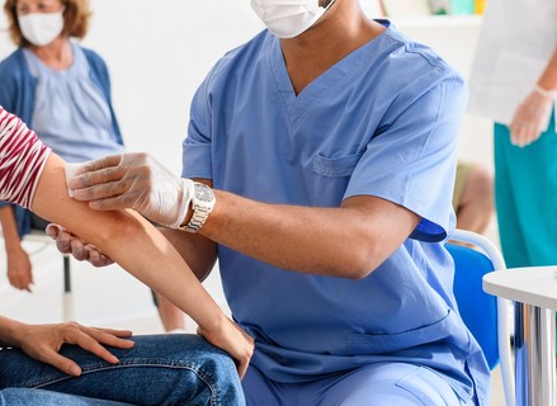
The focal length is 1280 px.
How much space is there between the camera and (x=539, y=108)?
3.79 meters

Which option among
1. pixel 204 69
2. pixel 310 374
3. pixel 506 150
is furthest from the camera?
pixel 204 69

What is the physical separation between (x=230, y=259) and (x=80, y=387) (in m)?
0.36

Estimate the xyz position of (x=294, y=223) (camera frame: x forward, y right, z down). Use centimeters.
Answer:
(173, 2, 3)

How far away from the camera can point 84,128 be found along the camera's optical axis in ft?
12.9

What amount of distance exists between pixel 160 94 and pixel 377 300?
2994 mm

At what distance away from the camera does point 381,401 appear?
172 cm

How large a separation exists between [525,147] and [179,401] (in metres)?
2.48

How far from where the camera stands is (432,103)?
1875mm

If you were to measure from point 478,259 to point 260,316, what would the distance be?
1.26 feet

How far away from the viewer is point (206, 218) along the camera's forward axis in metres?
1.70

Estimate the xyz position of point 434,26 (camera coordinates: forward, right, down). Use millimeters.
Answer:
(5376, 658, -746)

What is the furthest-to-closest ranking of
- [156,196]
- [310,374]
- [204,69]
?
[204,69], [310,374], [156,196]

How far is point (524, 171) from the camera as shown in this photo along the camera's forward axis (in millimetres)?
3910

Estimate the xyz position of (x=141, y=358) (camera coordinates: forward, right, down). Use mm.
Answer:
(1681, -178, 201)

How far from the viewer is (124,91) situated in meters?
4.68

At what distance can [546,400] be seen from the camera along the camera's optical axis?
5.81 ft

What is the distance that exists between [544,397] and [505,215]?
2251 millimetres

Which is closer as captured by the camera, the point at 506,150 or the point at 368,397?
the point at 368,397

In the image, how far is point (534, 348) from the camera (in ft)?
5.77

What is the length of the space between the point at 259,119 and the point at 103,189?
1.44ft

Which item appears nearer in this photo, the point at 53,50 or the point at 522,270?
the point at 522,270

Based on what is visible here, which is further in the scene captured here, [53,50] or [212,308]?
[53,50]
